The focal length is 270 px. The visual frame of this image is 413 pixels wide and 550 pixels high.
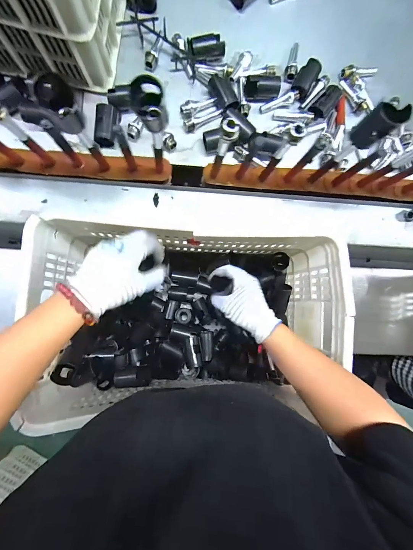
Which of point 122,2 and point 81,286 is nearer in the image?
point 81,286

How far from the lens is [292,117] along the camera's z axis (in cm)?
56.8

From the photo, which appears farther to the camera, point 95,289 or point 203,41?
point 203,41

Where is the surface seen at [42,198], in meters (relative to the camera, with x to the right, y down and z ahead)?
(-0.326, -0.152, 0.534)

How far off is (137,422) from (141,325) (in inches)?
15.05

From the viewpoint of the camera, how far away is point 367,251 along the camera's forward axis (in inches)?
29.21

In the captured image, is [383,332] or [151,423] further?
[383,332]

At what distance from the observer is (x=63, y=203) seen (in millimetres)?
536

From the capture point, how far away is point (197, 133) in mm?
570

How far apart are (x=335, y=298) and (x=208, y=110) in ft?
1.481

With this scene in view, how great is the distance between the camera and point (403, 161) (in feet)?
1.484

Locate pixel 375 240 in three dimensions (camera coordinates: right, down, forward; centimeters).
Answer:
(36.9, -7.6, 58.6)

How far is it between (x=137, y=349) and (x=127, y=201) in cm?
33.6

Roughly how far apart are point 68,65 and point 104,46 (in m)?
0.076

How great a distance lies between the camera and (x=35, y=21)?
16.18 inches

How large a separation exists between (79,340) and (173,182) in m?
0.389

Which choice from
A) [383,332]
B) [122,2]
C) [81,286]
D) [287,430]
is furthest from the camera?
[383,332]

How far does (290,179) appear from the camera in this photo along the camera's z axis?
541mm

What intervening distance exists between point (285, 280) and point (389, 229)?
24.8 centimetres

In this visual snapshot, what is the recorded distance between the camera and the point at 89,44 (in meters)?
0.455

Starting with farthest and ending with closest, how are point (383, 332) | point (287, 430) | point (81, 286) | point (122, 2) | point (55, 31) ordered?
point (383, 332) → point (122, 2) → point (55, 31) → point (81, 286) → point (287, 430)

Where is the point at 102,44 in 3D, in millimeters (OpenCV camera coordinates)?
(-184, -407, 473)

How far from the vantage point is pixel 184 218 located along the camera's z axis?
0.574 metres
